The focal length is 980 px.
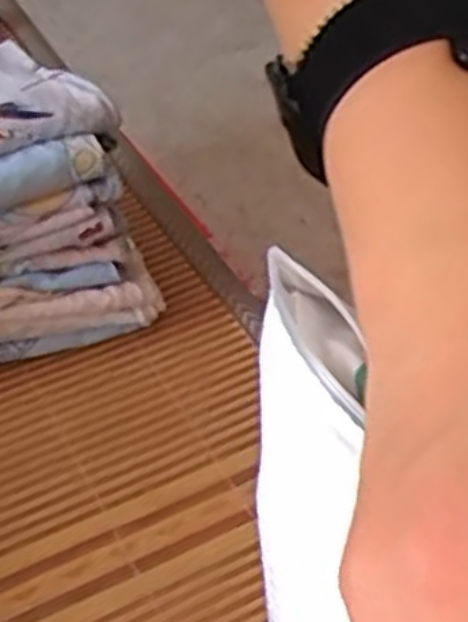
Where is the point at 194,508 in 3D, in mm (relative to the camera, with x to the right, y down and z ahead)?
(-25, 126, 618)

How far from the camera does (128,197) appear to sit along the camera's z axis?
27.27 inches

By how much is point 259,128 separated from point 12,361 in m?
1.057

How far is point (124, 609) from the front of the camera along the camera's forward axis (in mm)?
567

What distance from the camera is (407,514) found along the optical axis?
175mm

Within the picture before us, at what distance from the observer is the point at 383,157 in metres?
0.220

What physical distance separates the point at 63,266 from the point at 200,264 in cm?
10.5

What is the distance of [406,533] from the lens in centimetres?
17.3

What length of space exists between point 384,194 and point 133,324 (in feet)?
1.678

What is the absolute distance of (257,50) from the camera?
6.450 feet

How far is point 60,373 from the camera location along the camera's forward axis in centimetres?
70.8

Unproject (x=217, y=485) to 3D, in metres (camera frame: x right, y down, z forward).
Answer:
(-0.011, 0.113, 0.630)

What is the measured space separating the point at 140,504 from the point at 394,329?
17.20 inches

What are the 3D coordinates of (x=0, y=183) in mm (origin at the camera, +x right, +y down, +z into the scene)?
(-153, -83, 636)

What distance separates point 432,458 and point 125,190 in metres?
0.536

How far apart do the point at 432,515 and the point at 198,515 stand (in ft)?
1.496

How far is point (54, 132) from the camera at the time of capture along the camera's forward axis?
0.638 meters

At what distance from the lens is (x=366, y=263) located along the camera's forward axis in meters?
0.224
